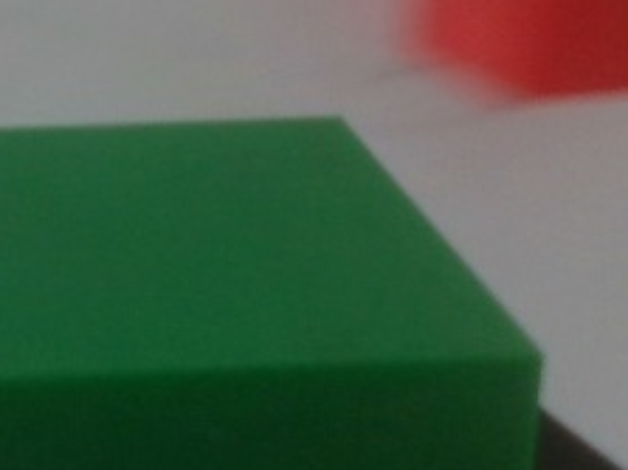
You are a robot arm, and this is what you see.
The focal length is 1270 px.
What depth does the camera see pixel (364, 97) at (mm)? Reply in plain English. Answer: That's 247mm.
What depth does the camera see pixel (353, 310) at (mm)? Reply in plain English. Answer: That's 94mm.
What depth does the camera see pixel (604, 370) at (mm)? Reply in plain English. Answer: That's 280mm.
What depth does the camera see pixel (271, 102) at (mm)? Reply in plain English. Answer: That's 242mm.
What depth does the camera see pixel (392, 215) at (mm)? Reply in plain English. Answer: That's 116mm.
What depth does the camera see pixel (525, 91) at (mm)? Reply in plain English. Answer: That's 206mm.
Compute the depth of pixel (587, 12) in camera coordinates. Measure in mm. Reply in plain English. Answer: Looks like 200mm.
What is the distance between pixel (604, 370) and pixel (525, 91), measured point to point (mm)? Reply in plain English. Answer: About 93mm.
